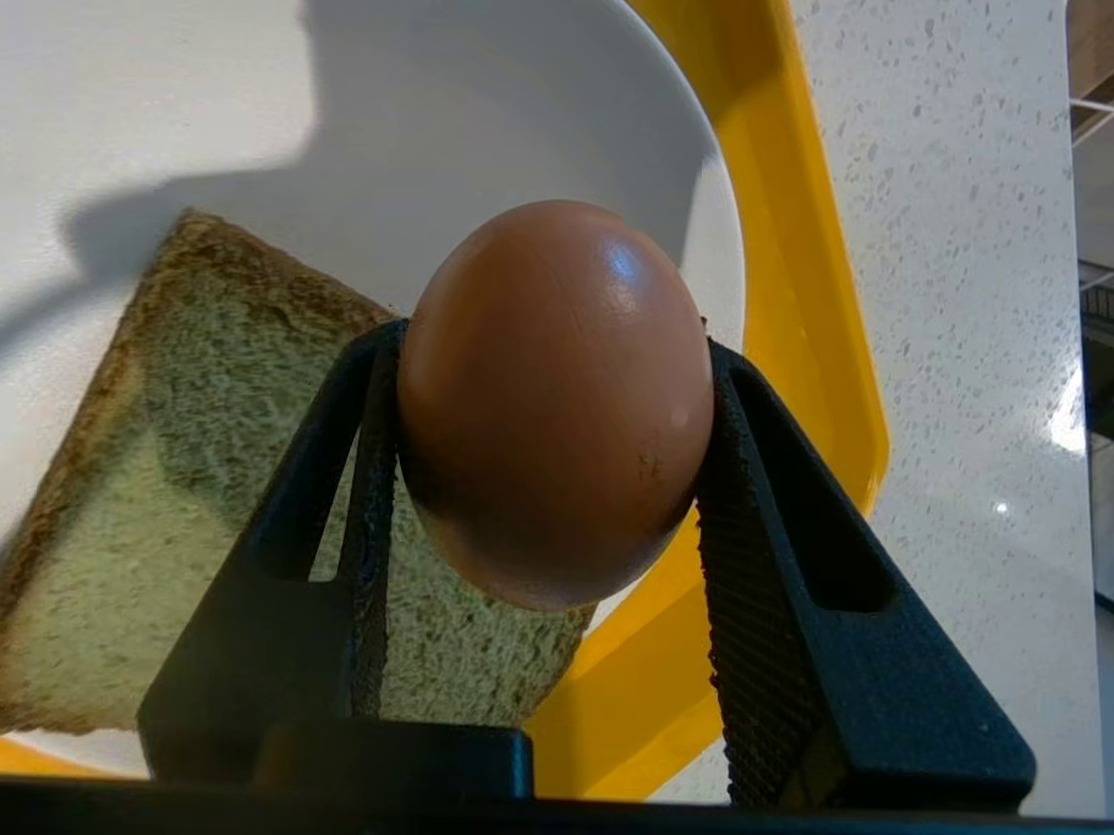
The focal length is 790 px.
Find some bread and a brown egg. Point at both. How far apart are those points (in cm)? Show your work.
Bread: at (241, 323), depth ~ 14.4 cm
Brown egg: at (557, 362), depth ~ 9.0 cm
Difference in the image plane ~ 5.2 cm
Depth difference = 14.4 - 9.0 = 5.4 cm
Straight-line distance = sqrt(difference in the image plane**2 + depth difference**2) = sqrt(5.2**2 + 5.4**2) = 7.5 cm
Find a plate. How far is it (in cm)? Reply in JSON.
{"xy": [355, 99], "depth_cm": 14.2}
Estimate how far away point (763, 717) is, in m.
0.081
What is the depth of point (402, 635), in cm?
18.8
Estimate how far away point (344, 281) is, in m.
0.153
